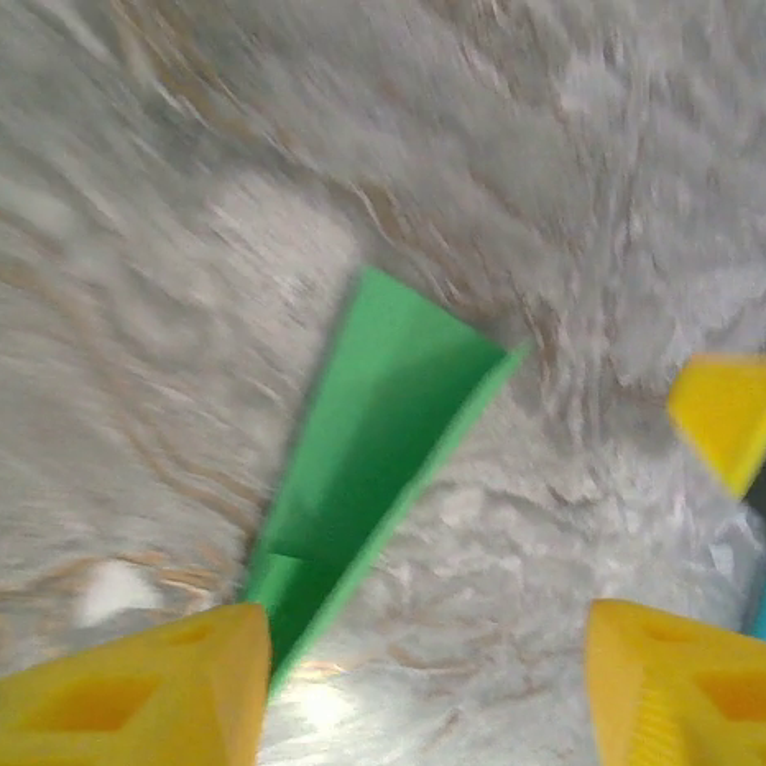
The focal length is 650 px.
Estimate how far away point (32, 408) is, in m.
0.167
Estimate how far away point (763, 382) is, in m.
0.157
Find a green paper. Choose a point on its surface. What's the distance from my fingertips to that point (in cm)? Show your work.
Where the fingertips would meet: at (423, 638), depth: about 9.3 cm
Green paper: at (408, 378), depth: about 23.8 cm
Forward = object depth - fingertip depth = 23.8 - 9.3 = 14.5 cm
Right of the fingertips: about -0.3 cm
Down from the fingertips: about -4.1 cm
Distance = sqrt(forward^2 + right^2 + down^2) = sqrt(14.5^2 + (-0.3)^2 + (-4.1)^2) = 15.1 cm
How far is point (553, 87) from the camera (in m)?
0.289
